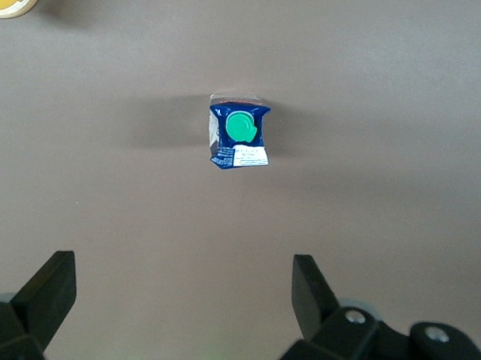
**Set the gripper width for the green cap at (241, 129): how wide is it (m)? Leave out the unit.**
0.033

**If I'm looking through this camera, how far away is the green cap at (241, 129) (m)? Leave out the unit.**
0.412

